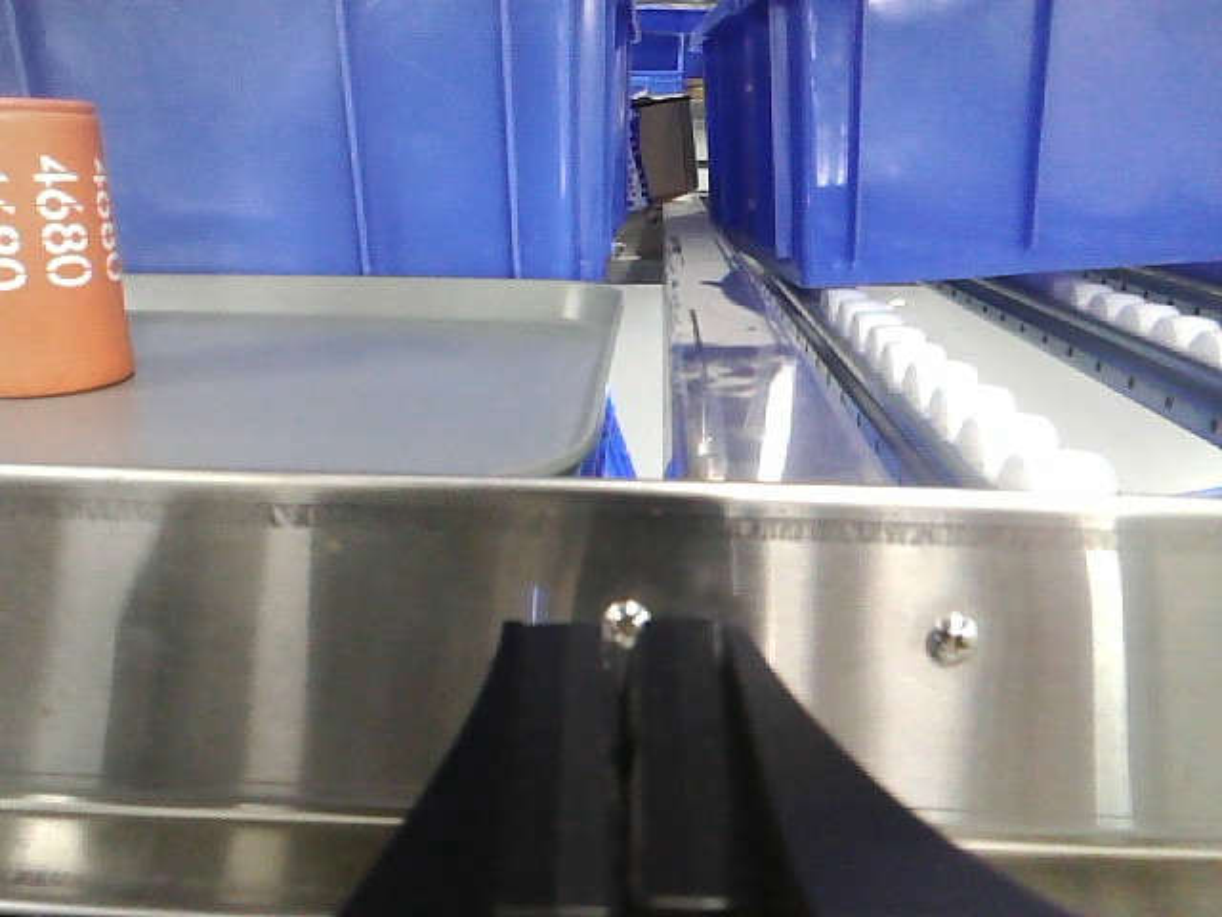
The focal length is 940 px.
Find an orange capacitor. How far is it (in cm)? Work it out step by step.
Position in the image: (58, 249)
Endpoints: (66, 100), (66, 394)
Span in the image = 394 - 100 = 294 px
Physical span ≈ 8.3 cm
Distance from the camera = focal length * physical span / span in the image = 940 * 8.3 / 294 = 26.5 cm
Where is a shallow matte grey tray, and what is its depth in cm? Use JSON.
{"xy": [382, 383], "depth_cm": 31.1}
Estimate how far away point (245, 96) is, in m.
0.398
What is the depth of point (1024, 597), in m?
0.140
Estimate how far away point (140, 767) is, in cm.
16.8
